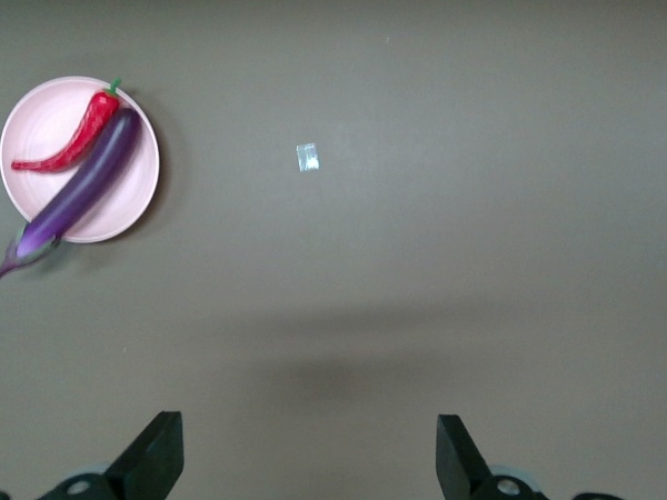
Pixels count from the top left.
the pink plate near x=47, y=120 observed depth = 21.4 inches
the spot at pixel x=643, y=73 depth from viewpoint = 20.4 inches
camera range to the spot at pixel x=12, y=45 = 21.7 inches
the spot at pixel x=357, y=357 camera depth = 21.9 inches
